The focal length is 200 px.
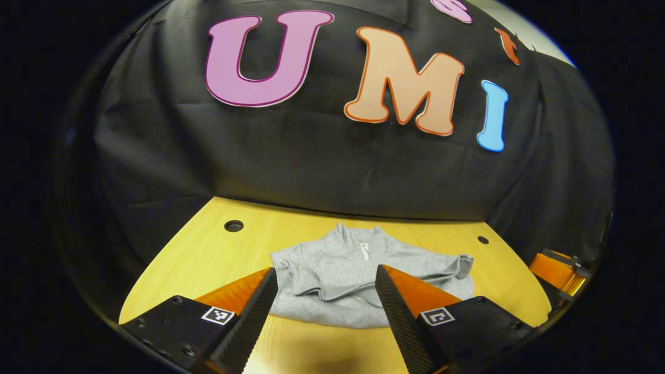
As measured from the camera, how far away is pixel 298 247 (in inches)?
15.61

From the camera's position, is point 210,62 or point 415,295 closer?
point 415,295

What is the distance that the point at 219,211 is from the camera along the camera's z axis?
49.2 cm

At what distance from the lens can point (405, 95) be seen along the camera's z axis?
393mm

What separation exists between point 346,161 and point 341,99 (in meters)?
0.174

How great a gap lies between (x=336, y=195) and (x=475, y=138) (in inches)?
18.56

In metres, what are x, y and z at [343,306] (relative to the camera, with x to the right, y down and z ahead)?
(0.020, 0.238, 0.277)

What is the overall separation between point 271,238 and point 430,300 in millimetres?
415

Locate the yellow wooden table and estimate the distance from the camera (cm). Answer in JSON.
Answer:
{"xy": [202, 256], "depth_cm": 32.6}

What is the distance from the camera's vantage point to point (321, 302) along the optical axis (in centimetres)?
27.8

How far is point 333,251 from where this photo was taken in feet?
1.365

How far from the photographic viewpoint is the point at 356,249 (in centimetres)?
43.1

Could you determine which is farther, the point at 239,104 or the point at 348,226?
the point at 348,226

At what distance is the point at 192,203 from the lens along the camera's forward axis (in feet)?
1.673

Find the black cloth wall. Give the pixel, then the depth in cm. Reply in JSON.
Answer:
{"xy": [305, 166], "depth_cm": 49.0}

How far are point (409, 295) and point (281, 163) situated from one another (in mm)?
453

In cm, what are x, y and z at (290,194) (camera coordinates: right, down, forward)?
(-11.9, 2.5, 53.5)

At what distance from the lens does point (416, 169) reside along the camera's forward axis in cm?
49.3

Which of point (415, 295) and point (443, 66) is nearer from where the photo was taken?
point (415, 295)
